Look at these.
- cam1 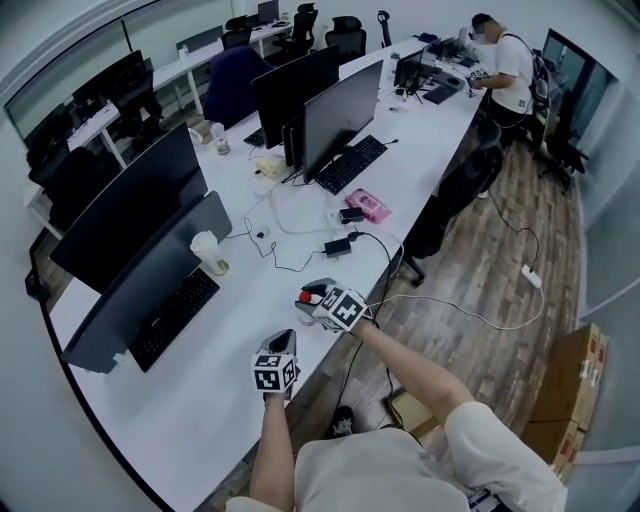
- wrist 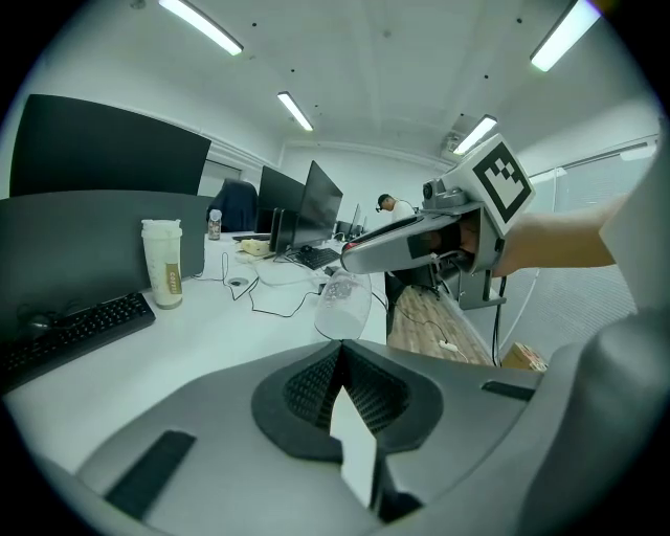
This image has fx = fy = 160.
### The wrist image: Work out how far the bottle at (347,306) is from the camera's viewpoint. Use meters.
0.17 metres

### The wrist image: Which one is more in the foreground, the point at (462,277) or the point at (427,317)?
The point at (462,277)

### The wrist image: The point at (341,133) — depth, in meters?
3.25 metres

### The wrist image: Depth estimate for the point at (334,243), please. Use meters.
1.62 metres

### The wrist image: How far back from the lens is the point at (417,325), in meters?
1.87 metres

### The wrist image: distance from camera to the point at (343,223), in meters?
1.84 metres

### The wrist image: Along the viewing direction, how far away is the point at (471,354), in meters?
1.40 metres

